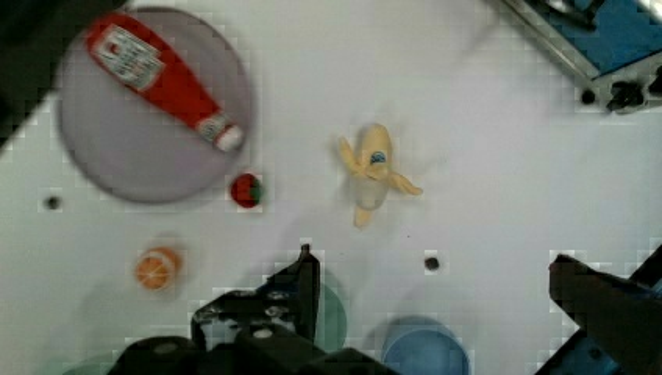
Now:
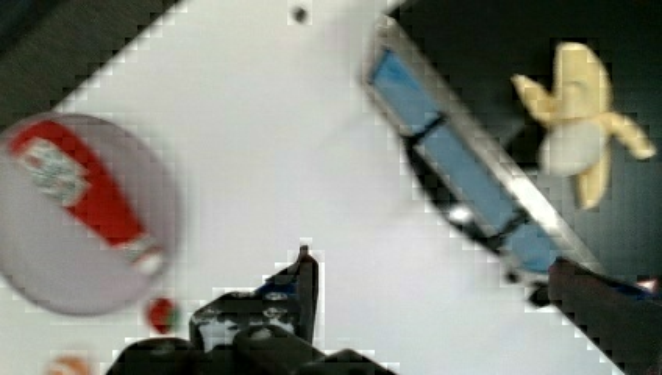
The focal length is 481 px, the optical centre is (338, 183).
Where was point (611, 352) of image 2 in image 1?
on the gripper
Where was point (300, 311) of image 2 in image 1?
on the gripper
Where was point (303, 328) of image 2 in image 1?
on the gripper
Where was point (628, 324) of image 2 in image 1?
on the gripper
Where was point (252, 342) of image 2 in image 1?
on the gripper
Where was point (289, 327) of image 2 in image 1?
on the gripper
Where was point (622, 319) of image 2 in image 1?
on the gripper
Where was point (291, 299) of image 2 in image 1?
on the gripper
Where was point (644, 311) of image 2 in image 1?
on the gripper
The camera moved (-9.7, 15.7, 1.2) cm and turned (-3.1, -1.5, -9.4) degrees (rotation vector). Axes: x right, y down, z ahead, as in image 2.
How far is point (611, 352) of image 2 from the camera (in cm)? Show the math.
Same point in image 1: it moves with the camera, so can't triangulate
Depth ~ 13.4 cm
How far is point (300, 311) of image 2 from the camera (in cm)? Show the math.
Same point in image 1: it moves with the camera, so can't triangulate
Depth ~ 11.5 cm
